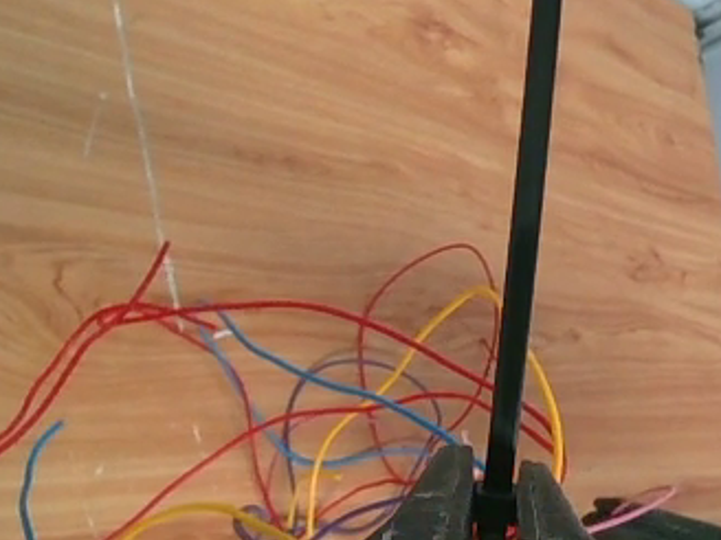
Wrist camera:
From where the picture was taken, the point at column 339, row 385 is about 41.9cm away.
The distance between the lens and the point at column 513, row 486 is 12.9cm.
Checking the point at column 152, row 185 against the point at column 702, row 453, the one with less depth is the point at column 152, row 185.
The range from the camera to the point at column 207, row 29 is 43.3cm.
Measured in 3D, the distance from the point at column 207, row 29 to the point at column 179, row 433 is 19.3cm.
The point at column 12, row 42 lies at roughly 36.9cm from the camera.
